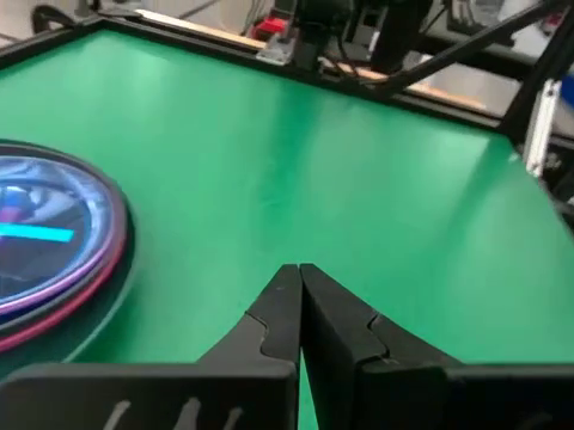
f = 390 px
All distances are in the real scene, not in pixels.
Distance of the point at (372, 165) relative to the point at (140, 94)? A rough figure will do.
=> ~319 mm
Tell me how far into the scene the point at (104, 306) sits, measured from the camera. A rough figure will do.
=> ~221 mm
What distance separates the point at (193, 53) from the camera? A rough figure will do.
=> ~679 mm
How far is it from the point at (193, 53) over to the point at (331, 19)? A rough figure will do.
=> ~245 mm
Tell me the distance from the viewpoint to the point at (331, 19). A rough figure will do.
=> ~621 mm
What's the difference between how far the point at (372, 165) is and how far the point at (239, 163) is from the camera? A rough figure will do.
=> ~68 mm
